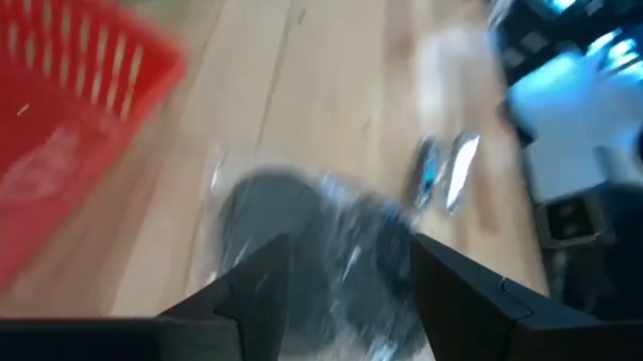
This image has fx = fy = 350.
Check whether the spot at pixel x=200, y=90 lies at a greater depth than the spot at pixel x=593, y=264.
No
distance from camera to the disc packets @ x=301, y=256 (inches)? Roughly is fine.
7 inches
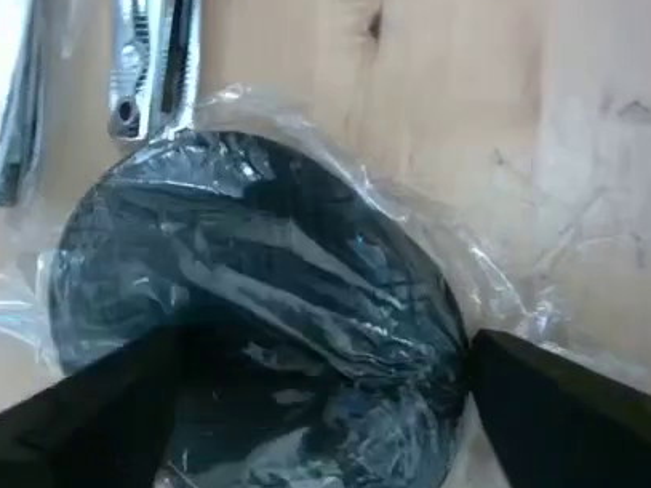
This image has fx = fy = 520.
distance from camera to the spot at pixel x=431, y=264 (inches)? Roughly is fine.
4 inches
